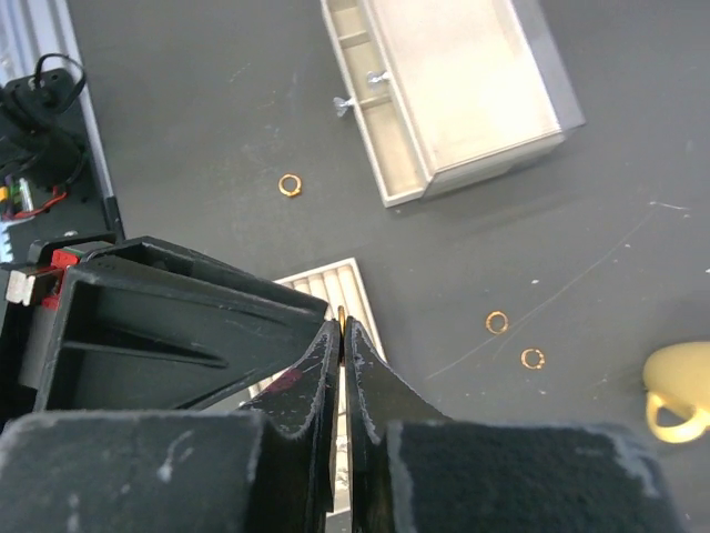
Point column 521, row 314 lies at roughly 17.7 in from the camera.
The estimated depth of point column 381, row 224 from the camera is 18.0 in.
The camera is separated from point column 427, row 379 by 17.5 in.
